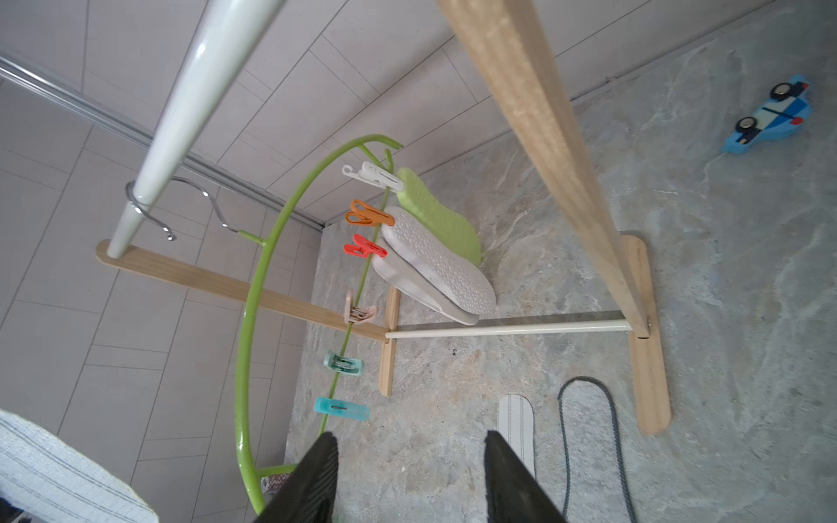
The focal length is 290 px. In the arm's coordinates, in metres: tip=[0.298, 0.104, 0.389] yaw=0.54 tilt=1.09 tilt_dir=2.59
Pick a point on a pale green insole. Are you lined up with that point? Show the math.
Pale green insole: pixel (435, 213)
Going straight down, the gripper lands at: (614, 433)
Gap right in the picture ~ -0.130 m
Gap up in the picture ~ 0.269 m
Picture right, in the arm's axes = (cos(yaw), sin(yaw)) = (cos(0.54), sin(0.54)) = (0.858, 0.514)
Picture up, in the arm's axes = (-sin(yaw), cos(yaw)) = (-0.514, 0.858)
Move = gap right * picture right + gap up * picture up = -0.130 * (0.858, 0.514) + 0.269 * (-0.514, 0.858) = (-0.250, 0.164) m
Goal = tip + move = (0.298, 0.104) + (-0.250, 0.164) = (0.048, 0.268) m
Length of the move = sqrt((-0.250)**2 + 0.164**2) = 0.299 m
Lined up (within 0.02 m)? 0.299 >= 0.02, so no
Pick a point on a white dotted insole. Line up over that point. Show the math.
White dotted insole: pixel (435, 258)
Going straight down, the gripper lands at: (614, 433)
Gap right in the picture ~ -0.133 m
Gap up in the picture ~ 0.200 m
Picture right, in the arm's axes = (cos(yaw), sin(yaw)) = (cos(0.54), sin(0.54)) = (0.858, 0.514)
Picture up, in the arm's axes = (-sin(yaw), cos(yaw)) = (-0.514, 0.858)
Move = gap right * picture right + gap up * picture up = -0.133 * (0.858, 0.514) + 0.200 * (-0.514, 0.858) = (-0.217, 0.103) m
Goal = tip + move = (0.298, 0.104) + (-0.217, 0.103) = (0.081, 0.207) m
Length of the move = sqrt((-0.217)**2 + 0.103**2) = 0.240 m
Lined up to begin with (within 0.02 m)? 0.240 >= 0.02, so no
